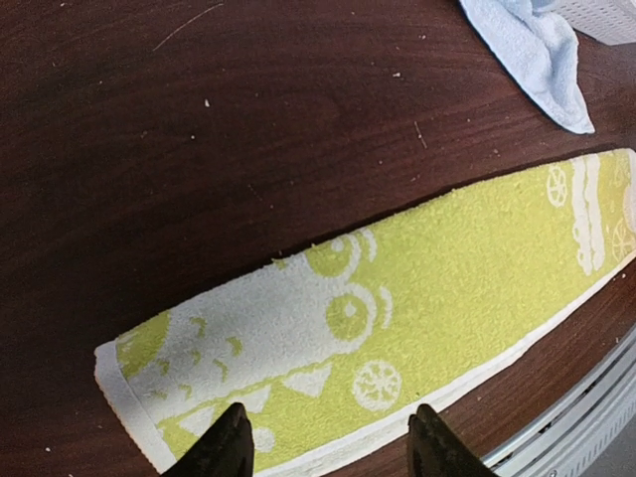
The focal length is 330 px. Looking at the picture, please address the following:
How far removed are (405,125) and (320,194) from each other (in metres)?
0.073

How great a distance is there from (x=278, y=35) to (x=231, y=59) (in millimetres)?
35

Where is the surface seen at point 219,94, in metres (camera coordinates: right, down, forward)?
(-0.061, -0.087, 0.169)

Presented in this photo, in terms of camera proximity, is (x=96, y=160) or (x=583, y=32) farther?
(x=583, y=32)

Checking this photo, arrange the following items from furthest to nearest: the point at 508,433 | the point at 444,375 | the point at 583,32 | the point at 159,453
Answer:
1. the point at 583,32
2. the point at 508,433
3. the point at 444,375
4. the point at 159,453

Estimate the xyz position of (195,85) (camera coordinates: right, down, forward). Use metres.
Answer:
(-0.075, -0.093, 0.166)

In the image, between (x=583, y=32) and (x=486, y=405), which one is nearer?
(x=486, y=405)

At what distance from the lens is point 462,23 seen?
0.710 ft

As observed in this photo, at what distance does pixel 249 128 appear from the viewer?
0.173 metres

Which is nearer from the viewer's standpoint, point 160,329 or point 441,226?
point 160,329

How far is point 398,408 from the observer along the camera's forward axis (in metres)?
0.181

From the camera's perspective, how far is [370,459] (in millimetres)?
182

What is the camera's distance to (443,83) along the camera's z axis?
0.677 feet

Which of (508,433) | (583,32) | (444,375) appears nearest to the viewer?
(444,375)

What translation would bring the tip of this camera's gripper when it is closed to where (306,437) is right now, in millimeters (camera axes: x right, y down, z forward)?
(-12, 53, 74)

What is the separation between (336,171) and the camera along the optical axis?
0.184 metres

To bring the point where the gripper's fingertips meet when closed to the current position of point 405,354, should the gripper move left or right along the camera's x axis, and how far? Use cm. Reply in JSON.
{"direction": "right", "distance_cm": 4.5}

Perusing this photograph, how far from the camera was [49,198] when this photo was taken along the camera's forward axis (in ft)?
0.469

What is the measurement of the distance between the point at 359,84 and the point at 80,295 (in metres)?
0.204

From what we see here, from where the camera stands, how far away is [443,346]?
0.622ft

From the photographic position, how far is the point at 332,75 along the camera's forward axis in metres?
0.186

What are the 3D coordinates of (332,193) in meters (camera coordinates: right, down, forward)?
(0.003, -0.030, 0.183)

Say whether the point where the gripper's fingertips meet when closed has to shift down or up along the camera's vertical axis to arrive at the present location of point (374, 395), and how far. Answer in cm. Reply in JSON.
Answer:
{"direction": "down", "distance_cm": 3.0}

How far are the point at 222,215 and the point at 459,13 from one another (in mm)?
248

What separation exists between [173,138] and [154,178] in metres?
0.024

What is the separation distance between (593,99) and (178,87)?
1.295 feet

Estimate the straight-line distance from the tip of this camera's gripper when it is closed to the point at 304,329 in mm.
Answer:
77
